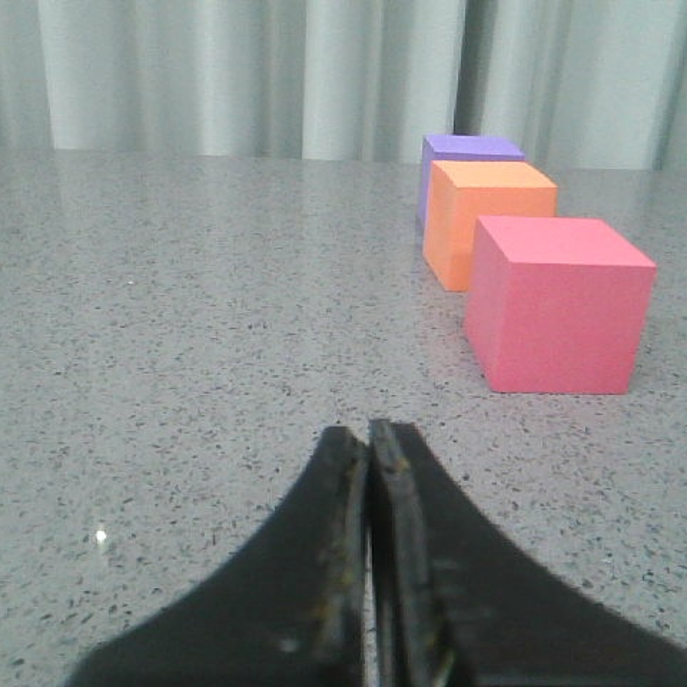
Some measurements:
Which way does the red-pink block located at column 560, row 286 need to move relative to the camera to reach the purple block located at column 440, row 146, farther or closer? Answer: Farther.
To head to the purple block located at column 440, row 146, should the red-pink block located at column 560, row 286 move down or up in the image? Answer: Up.
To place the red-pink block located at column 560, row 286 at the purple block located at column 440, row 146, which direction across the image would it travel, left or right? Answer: Left.
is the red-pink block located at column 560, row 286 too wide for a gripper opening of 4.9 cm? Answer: Yes.
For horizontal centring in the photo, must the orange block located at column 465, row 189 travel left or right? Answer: Left.
